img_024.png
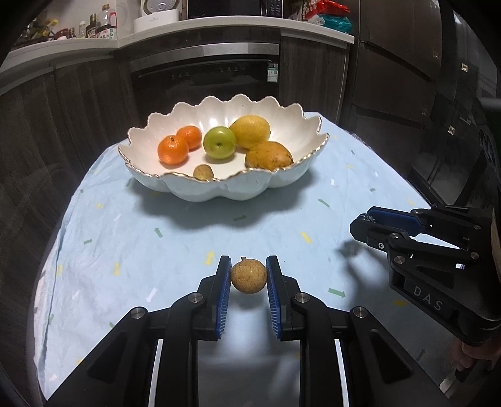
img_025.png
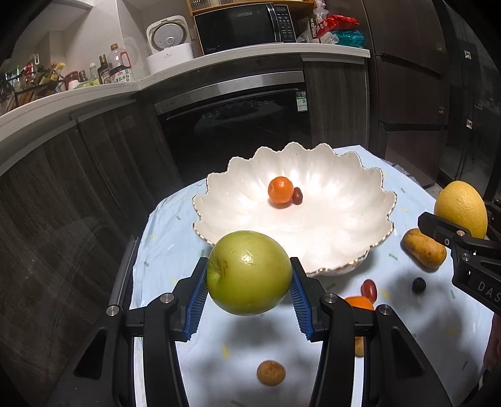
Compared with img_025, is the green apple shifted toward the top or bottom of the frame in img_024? top
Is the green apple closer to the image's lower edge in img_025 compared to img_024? yes
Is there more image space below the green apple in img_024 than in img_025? yes
